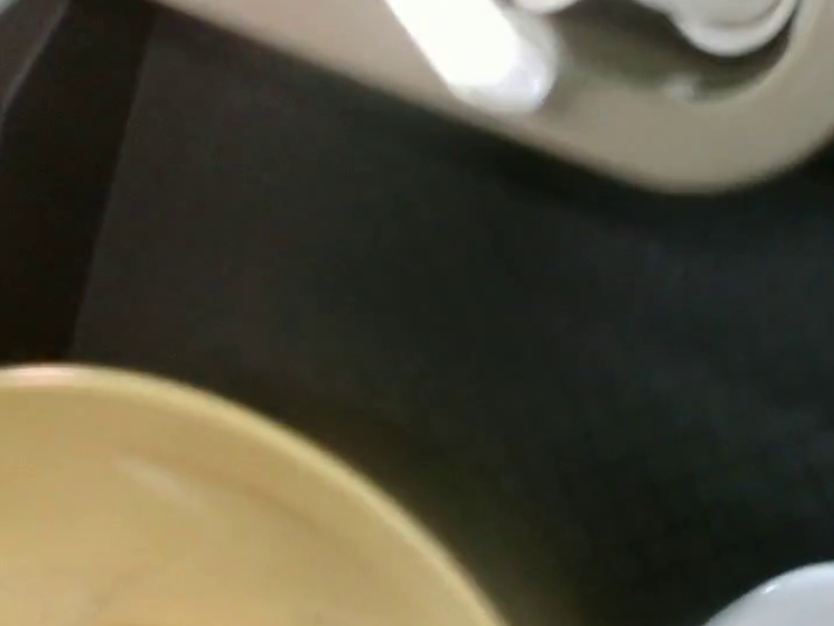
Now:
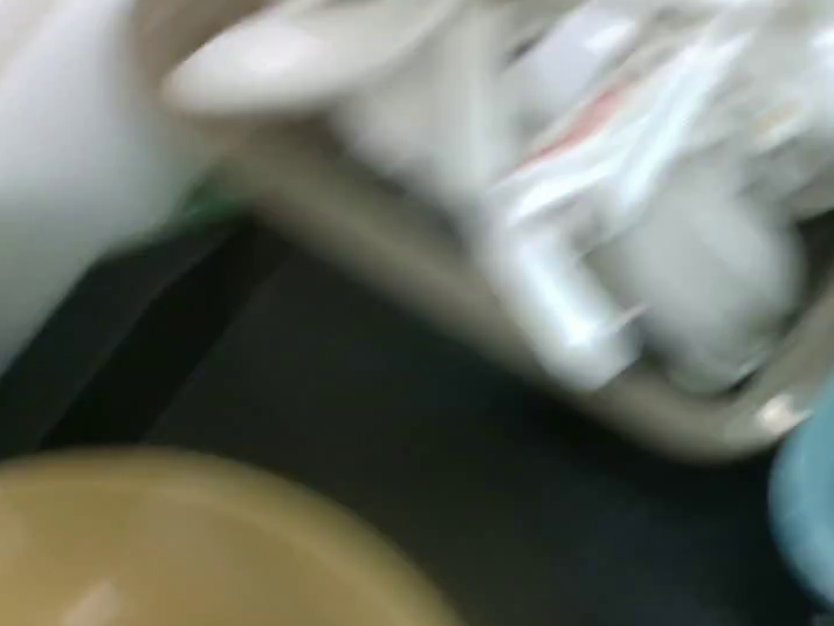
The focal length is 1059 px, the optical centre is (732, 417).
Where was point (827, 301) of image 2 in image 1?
out of view
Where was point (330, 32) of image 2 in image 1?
out of view
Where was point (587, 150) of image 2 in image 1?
out of view
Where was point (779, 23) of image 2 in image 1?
out of view
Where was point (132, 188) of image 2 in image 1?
out of view
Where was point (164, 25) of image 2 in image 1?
out of view
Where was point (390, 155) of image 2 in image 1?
out of view
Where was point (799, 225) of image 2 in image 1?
out of view
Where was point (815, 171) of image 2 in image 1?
out of view
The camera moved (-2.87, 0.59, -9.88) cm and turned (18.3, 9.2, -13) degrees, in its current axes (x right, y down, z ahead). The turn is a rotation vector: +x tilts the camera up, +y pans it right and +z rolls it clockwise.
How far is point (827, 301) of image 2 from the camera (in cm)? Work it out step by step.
Same point in image 1: out of view, so can't triangulate
Depth: about 28.6 cm
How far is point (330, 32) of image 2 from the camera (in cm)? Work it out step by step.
Same point in image 1: out of view, so can't triangulate
Depth: about 30.9 cm
